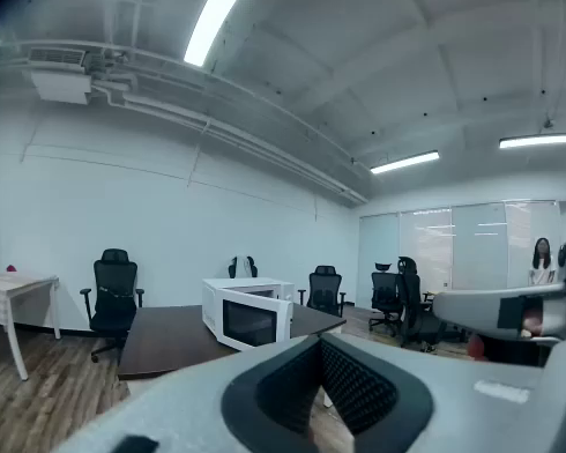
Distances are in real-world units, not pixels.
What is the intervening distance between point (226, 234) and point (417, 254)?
3636 millimetres

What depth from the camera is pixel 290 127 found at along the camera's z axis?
9.126ft

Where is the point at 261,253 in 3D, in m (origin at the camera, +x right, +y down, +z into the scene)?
(-0.366, 0.453, 2.940)

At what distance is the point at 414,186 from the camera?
3.21 meters

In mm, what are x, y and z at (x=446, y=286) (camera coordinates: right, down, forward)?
(3052, 1043, 2290)

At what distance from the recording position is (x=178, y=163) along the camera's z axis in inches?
94.20

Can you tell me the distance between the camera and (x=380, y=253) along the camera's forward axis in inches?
142.48

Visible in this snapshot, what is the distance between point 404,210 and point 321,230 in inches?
76.23

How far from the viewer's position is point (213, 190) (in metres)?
2.64

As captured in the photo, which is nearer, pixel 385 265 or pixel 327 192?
pixel 385 265

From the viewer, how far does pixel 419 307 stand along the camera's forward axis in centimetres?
114.6

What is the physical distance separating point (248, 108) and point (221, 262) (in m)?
2.31

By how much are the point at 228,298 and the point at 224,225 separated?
211.1cm

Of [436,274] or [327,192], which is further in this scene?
[327,192]

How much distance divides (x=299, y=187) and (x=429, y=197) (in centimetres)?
275.9

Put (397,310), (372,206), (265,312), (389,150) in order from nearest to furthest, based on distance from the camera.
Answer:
(265,312) < (397,310) < (389,150) < (372,206)

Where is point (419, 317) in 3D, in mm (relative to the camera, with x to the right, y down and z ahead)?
(1209, 790, 1127)

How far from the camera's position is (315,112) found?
2.95 meters

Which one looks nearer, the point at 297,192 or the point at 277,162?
the point at 277,162

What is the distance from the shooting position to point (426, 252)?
2765 millimetres

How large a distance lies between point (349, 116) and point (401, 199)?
2114 millimetres

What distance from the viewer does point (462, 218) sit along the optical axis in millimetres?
2298

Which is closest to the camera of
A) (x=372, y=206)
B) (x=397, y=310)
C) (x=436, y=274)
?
(x=397, y=310)
